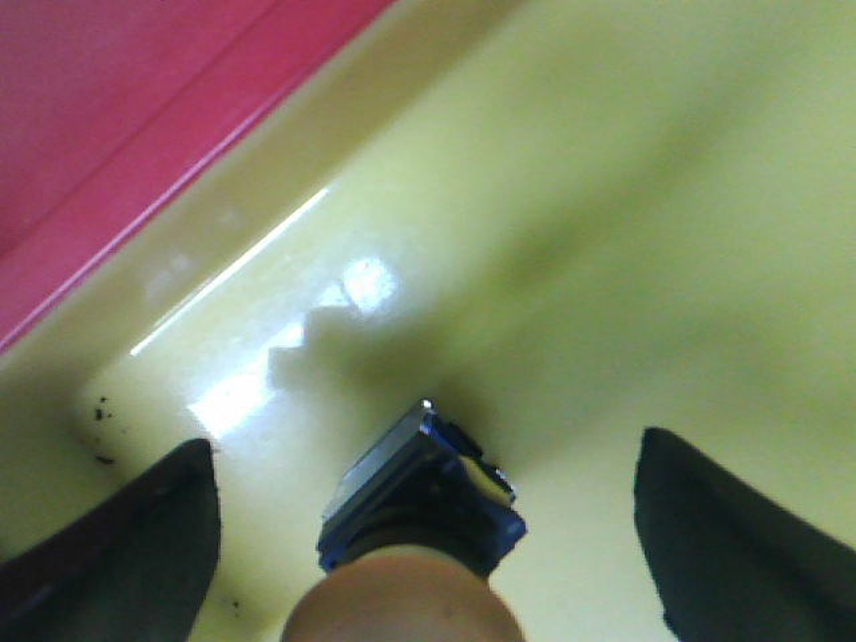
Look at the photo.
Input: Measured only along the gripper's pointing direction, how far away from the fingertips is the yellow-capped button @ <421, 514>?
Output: The axial distance from the jaws to the yellow-capped button @ <421, 514> is 1.2 centimetres.
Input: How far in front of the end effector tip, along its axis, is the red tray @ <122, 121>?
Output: The gripper's remaining advance to be level with the red tray @ <122, 121> is 7.0 centimetres.
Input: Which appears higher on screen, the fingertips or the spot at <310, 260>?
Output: The spot at <310, 260> is higher in the image.
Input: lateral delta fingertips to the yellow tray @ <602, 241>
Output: Measured sideways from the fingers, the position of the yellow tray @ <602, 241> is 4.1 centimetres right.
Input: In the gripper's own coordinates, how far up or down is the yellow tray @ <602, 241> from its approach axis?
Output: The TCP, moving up or down in the gripper frame to center on the yellow tray @ <602, 241>, needs to go 2.8 centimetres up.
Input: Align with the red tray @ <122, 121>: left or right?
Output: In the photo, the red tray @ <122, 121> is found to the left of the gripper.
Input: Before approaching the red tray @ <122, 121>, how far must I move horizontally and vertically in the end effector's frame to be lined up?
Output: The alignment correction needed for the red tray @ <122, 121> in the tool frame is 7.8 centimetres left and 5.6 centimetres up.
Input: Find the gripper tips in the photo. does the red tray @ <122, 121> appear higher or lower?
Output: The red tray @ <122, 121> is higher in the photo.
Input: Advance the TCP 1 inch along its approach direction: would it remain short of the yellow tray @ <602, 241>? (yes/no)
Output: Yes.
